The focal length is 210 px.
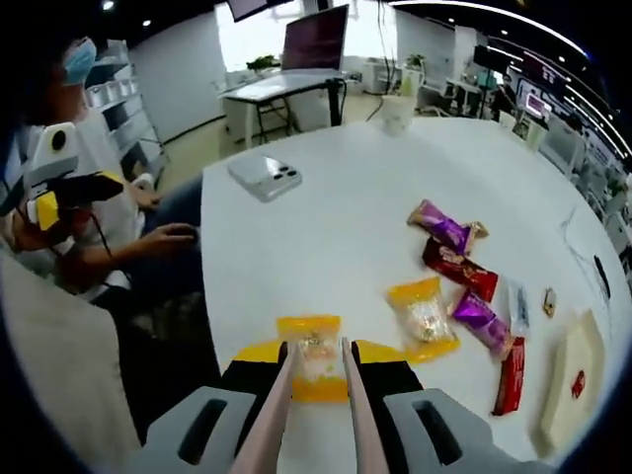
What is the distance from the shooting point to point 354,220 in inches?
9.48

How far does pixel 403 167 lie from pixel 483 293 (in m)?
0.231

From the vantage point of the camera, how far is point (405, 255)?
8.09 inches

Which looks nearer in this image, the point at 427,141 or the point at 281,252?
the point at 281,252

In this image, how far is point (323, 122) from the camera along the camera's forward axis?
2.231 m

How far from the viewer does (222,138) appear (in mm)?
2521

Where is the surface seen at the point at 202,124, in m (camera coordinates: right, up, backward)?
(-2.361, 2.423, -3.235)

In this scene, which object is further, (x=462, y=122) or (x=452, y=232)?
(x=462, y=122)

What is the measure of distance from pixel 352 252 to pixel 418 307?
89mm

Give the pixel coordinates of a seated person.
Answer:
[118,218]

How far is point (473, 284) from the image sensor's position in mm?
165

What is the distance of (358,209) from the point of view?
251 mm

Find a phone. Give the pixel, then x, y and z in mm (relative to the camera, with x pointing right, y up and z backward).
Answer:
(265, 176), at (-82, 102, -294)

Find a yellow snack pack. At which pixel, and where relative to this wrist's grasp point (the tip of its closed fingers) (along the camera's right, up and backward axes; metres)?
[314,363], offset (-0.015, -0.032, -0.008)

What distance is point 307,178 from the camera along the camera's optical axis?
0.302 metres

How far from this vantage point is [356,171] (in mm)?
304

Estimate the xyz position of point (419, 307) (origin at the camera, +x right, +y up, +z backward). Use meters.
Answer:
(0.082, -0.052, -0.153)

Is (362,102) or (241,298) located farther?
(362,102)

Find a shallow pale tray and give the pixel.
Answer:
(573, 380)

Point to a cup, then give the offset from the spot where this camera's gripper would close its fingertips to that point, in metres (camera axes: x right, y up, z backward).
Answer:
(397,114), offset (0.150, 0.327, -0.224)

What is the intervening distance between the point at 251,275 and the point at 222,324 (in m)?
0.059

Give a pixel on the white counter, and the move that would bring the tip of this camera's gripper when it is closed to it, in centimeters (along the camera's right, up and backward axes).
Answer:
(326,226), offset (-0.4, 7.6, -11.1)

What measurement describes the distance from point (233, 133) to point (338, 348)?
2884mm
